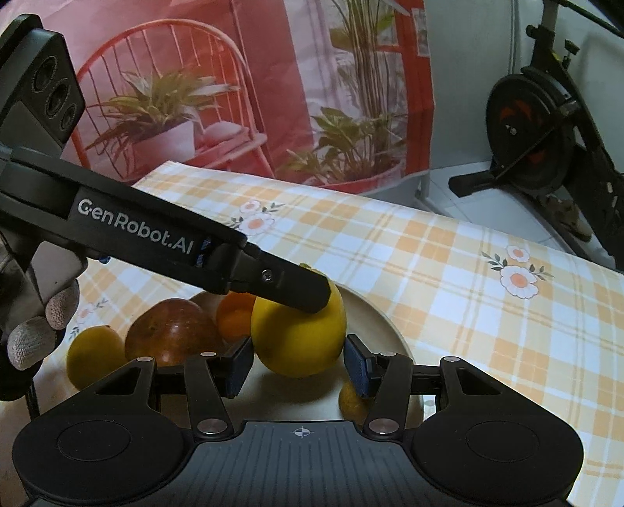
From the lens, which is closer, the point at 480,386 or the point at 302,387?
the point at 480,386

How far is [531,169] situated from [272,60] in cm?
97.6

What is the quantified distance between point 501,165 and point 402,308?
1.170m

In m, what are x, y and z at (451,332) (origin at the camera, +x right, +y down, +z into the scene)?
(0.109, 0.042, 0.183)

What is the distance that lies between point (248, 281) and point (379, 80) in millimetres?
729

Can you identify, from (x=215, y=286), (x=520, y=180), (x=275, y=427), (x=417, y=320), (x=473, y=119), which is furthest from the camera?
(x=473, y=119)

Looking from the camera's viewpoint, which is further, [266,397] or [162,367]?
[266,397]

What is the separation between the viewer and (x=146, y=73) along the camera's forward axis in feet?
1.382

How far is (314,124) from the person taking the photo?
641 millimetres

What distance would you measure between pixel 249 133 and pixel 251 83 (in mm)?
120

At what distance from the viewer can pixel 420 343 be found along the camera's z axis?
184 mm

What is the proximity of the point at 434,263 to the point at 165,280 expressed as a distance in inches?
10.22

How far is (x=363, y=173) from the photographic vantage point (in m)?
0.769

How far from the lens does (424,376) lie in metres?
0.084

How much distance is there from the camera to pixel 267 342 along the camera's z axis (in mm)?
130

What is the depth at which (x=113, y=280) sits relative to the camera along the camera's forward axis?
0.305 m

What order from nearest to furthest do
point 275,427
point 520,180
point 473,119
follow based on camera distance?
point 275,427
point 520,180
point 473,119

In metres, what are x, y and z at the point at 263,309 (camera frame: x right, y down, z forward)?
(-0.016, 0.017, 0.135)

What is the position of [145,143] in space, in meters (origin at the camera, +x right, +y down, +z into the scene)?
(-0.328, -0.277, 0.519)

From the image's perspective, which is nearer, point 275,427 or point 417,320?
point 275,427

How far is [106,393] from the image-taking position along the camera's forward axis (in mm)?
65

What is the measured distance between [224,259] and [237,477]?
0.190 feet

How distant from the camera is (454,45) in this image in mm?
766
